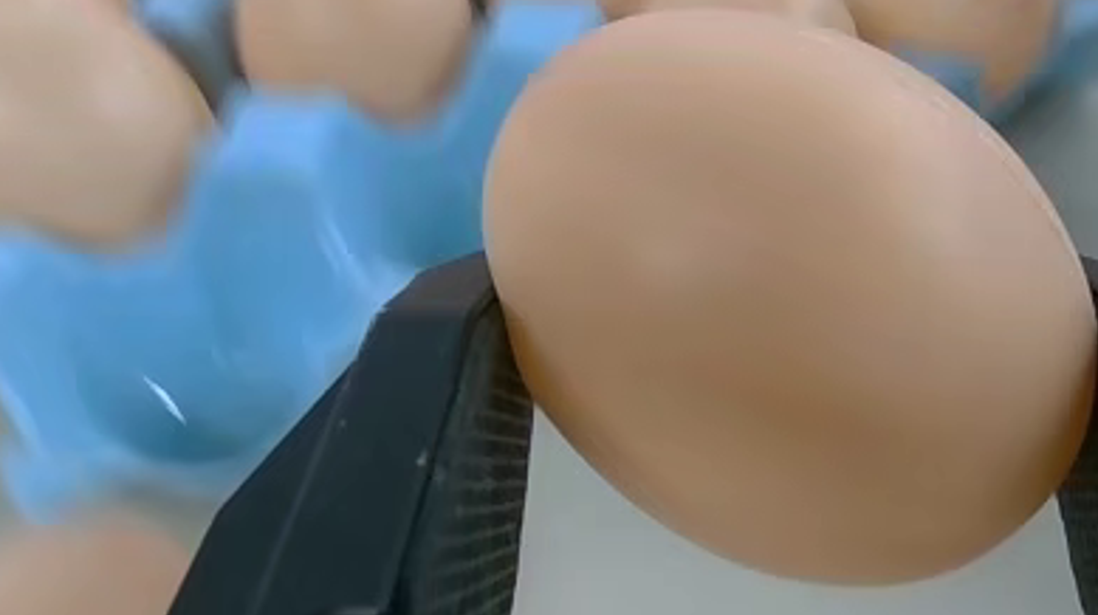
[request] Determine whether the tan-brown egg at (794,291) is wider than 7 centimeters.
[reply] no
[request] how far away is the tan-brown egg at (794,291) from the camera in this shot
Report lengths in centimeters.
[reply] Looks like 7.6 centimeters.
